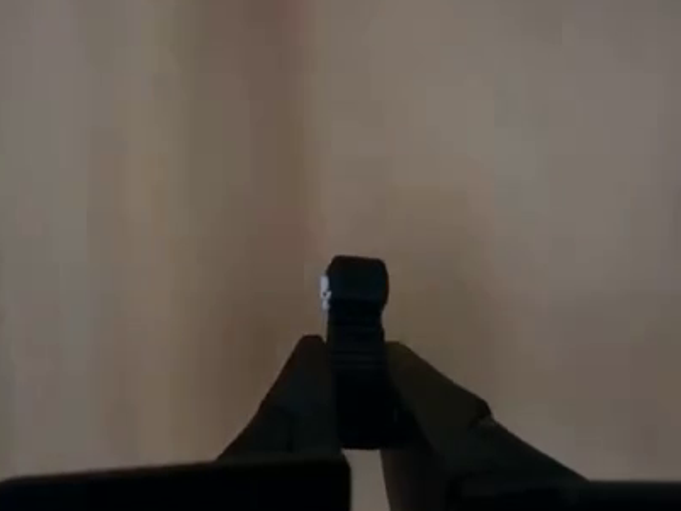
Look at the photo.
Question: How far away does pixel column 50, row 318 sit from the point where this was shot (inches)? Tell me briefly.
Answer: Pixel column 50, row 318 sits about 5.1 in away.

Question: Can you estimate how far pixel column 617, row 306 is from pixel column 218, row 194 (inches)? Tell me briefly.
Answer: Estimated: 3.5 in.

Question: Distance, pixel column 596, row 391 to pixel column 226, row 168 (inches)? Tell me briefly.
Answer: My estimate is 3.7 in.

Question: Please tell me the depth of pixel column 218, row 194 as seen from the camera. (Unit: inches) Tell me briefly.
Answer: Roughly 4.9 in.

